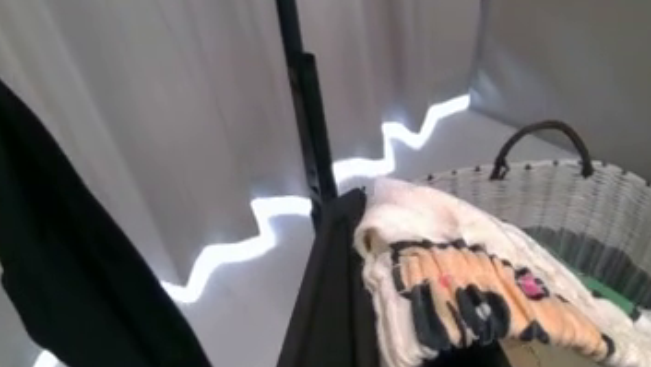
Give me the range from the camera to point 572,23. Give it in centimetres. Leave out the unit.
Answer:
149.1
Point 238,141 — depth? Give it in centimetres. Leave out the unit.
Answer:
140.4
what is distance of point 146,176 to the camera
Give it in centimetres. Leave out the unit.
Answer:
126.0
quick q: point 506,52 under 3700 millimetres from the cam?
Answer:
Yes
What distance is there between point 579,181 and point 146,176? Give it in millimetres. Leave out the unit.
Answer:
835
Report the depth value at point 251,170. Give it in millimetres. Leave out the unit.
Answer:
1478
